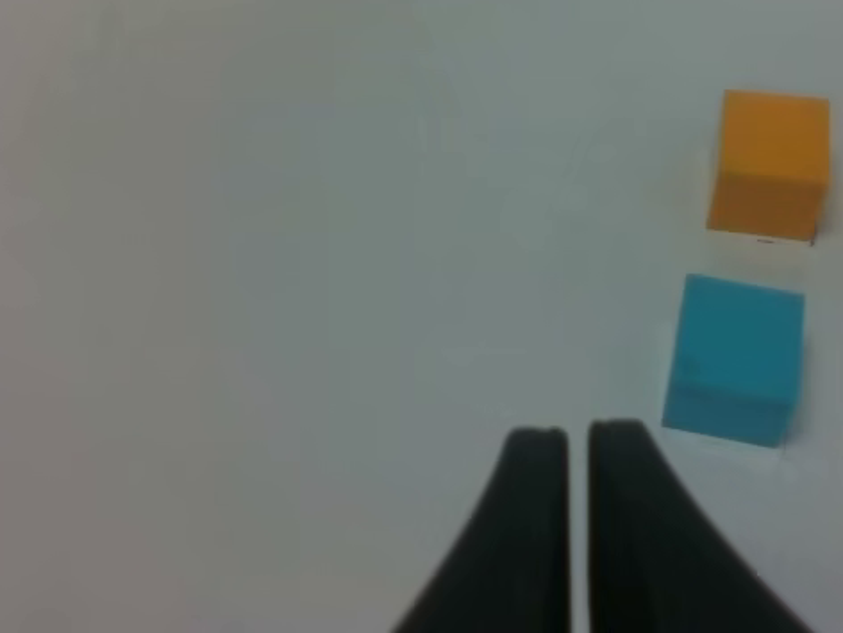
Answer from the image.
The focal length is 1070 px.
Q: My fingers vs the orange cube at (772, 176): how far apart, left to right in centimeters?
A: right 8.7 cm
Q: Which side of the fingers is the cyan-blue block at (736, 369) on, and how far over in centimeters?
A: right 6.5 cm
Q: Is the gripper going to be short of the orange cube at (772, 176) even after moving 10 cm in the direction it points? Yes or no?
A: yes
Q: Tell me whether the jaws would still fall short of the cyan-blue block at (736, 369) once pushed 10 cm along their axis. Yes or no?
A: yes
